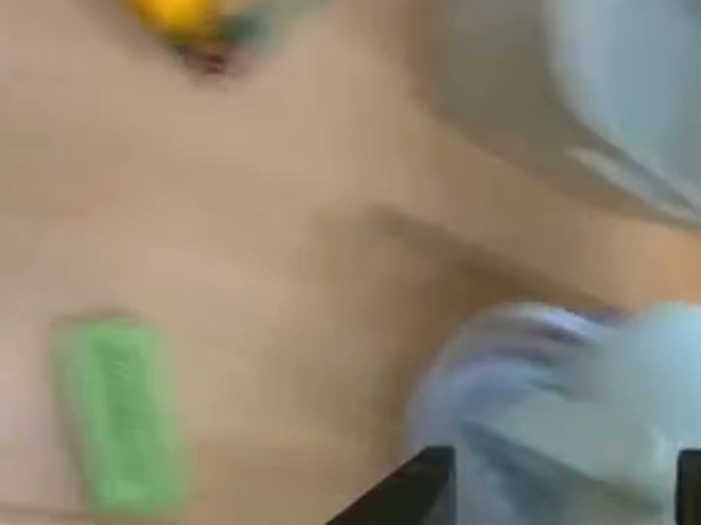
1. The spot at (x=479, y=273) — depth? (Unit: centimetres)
33 centimeters.
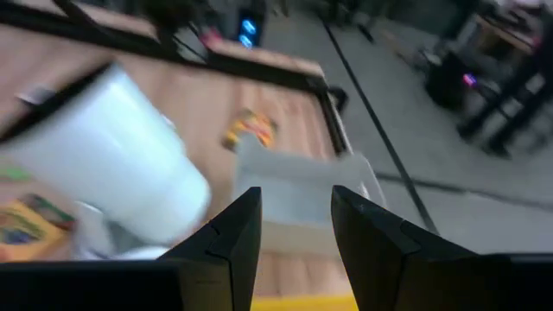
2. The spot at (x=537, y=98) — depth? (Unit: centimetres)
237 centimeters.
